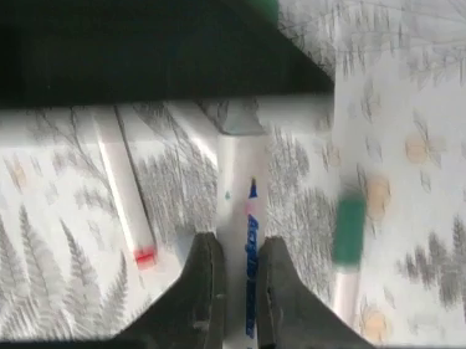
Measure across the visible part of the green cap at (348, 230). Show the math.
Real size ≈ 3.2 cm
Edge pixels: (345, 265), (353, 192)
Size in the image = √((353 - 345)² + (265 - 192)²) = 73 px
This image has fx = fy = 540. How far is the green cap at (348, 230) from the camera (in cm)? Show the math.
Depth = focal length × real size / size in the image = 540 × 3.2 / 73 = 23.7 cm
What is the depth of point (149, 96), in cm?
11.7
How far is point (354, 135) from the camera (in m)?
0.237
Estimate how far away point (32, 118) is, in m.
0.113
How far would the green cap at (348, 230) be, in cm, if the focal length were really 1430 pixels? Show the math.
Depth = focal length × real size / size in the image = 1430 × 3.2 / 73 = 62.7 cm
